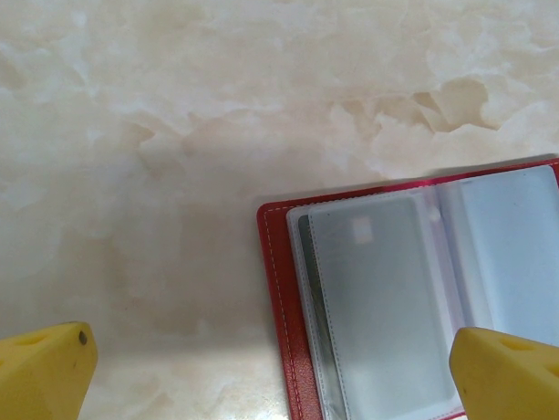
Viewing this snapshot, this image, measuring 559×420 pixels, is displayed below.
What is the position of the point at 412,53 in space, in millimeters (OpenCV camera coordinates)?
(65, -76, 176)

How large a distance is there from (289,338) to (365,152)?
88 mm

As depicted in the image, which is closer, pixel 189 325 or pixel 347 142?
pixel 189 325

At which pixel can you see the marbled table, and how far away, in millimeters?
(167, 127), 152 millimeters

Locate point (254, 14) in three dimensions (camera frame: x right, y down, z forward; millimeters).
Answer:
(-11, -90, 165)

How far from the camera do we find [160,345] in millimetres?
141

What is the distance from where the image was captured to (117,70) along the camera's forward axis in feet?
0.495

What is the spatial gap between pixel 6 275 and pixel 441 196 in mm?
184

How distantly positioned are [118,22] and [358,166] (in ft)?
0.405

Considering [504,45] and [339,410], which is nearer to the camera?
[339,410]

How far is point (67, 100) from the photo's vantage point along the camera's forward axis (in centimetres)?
14.6

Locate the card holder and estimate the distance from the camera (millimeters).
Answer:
[413, 300], 153 millimeters

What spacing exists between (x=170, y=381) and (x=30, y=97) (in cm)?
12.9

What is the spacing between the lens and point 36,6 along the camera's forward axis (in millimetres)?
148

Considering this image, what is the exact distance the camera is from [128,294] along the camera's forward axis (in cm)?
14.1

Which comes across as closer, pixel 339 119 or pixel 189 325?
pixel 189 325

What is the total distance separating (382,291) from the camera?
15.0cm

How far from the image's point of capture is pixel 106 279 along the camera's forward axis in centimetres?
14.0

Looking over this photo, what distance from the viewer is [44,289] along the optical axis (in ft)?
0.447
